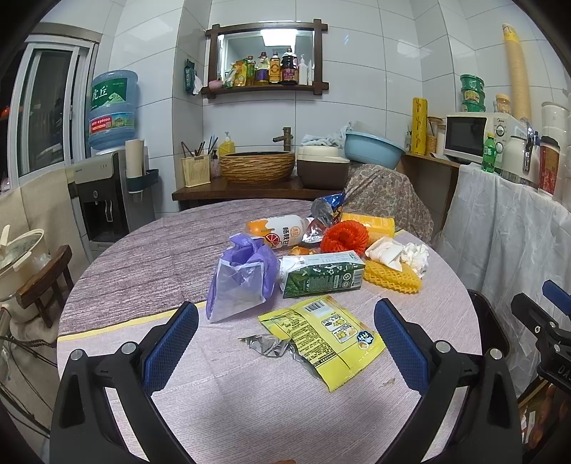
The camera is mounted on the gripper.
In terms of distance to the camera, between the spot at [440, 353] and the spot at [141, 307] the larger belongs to the spot at [141, 307].
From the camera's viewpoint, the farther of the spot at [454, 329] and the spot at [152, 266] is the spot at [152, 266].
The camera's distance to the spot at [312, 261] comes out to 30.1cm.
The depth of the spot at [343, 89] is 109.1cm.
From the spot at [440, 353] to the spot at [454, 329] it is 25.8cm.
